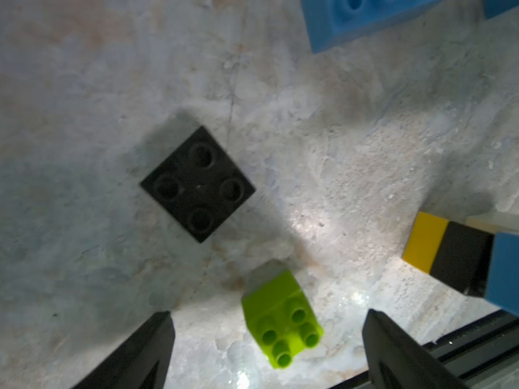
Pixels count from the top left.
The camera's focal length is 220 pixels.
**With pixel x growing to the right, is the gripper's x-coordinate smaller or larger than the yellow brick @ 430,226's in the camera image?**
smaller

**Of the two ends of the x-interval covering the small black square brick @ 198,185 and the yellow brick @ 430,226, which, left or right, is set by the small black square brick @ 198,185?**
left

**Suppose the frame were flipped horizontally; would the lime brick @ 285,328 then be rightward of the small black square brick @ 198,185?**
no

